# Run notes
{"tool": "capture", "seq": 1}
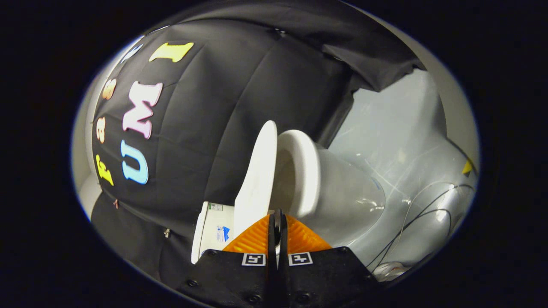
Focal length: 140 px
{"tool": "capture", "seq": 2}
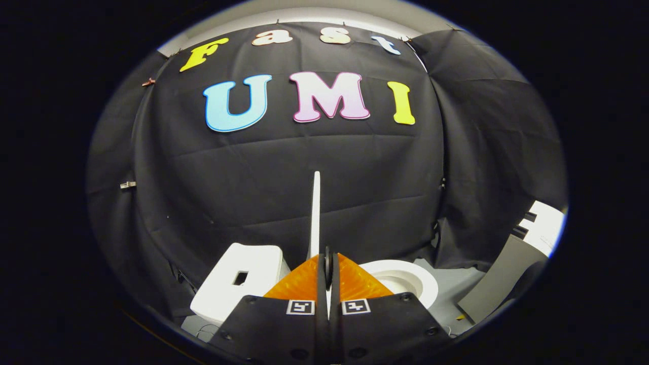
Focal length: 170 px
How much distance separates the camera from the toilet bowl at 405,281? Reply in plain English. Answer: That's 48.7 cm.
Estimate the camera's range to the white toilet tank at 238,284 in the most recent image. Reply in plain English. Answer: Around 30.6 cm.
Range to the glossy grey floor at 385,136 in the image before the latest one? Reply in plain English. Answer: Looks like 41.6 cm.
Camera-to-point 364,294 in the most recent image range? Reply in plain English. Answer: 7.7 cm, roughly.
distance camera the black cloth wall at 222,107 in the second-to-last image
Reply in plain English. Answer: It's about 61.8 cm away.
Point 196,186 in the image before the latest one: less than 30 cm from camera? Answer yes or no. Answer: No
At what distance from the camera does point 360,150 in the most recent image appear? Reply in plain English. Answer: Roughly 76.4 cm.
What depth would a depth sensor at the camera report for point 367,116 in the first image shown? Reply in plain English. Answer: Approximately 54.6 cm.
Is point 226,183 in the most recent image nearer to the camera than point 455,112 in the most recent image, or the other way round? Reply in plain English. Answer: Point 226,183 in the most recent image, I think.
